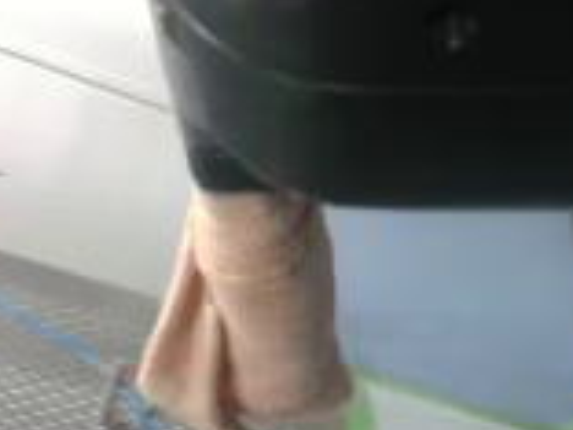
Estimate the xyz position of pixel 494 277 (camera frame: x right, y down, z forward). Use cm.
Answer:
(26.7, 7.9, 141.9)

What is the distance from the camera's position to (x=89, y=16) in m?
1.441

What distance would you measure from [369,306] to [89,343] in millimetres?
361

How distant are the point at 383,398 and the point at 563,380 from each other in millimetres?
276

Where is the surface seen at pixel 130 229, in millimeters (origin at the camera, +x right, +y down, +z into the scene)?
(-204, 21, 1512)

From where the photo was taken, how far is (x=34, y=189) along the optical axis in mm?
1492

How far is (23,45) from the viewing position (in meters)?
1.441

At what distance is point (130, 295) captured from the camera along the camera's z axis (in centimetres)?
108.3

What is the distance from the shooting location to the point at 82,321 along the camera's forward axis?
101.2 centimetres

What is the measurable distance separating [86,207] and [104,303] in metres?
0.469

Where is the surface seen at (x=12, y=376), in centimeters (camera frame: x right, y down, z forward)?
(-21.4, 12.8, 90.4)

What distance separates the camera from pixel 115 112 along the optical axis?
146.4 cm

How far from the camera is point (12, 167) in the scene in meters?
1.480

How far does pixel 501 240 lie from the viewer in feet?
4.999

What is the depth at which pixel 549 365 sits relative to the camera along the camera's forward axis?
1.272 metres
